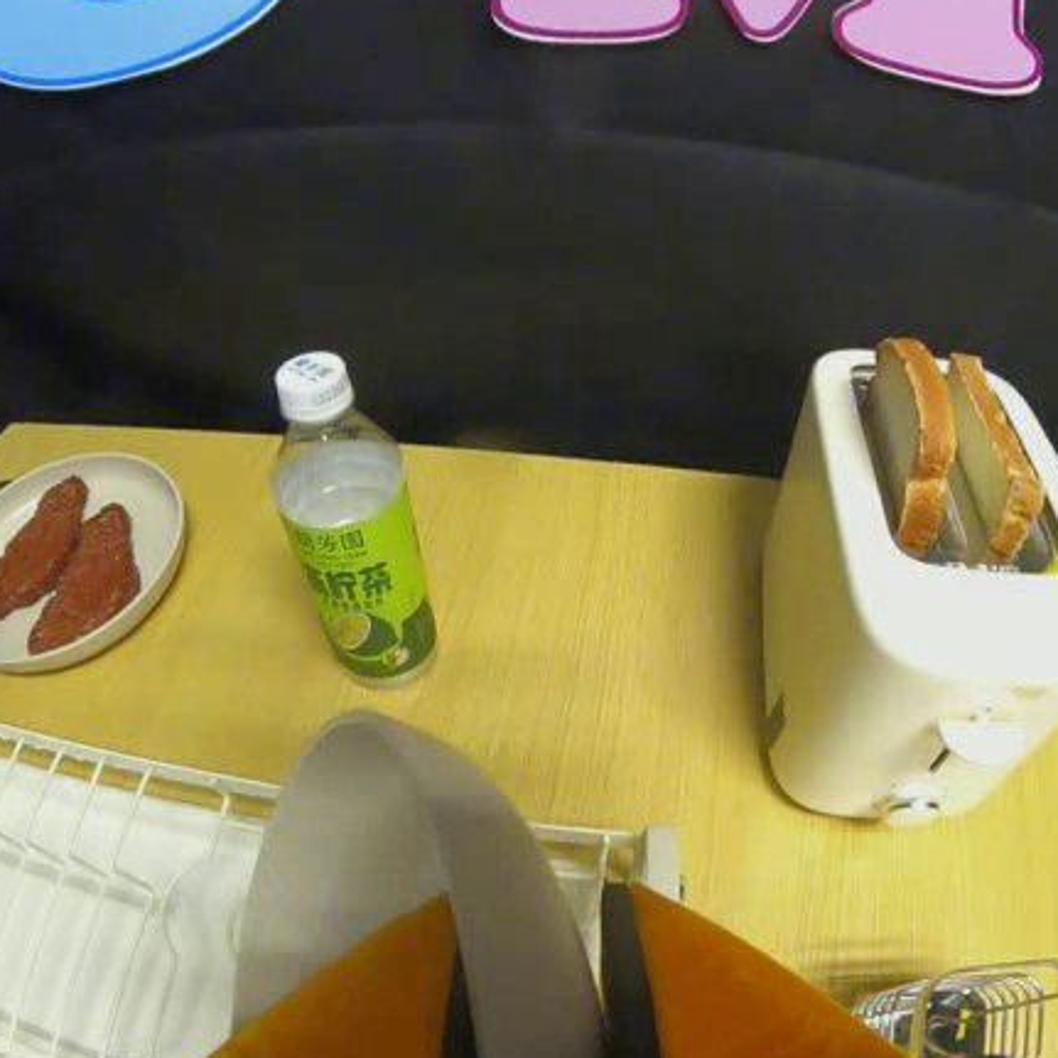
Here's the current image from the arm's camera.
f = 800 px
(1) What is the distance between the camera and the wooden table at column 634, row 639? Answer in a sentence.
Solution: I'd estimate 17.9 inches.
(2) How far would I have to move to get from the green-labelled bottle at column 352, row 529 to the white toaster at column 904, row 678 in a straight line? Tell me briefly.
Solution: Close to 8.9 inches.
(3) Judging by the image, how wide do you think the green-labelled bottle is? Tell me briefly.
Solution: 2.1 inches or so.
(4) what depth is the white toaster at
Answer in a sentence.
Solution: I'd estimate 10.6 inches.
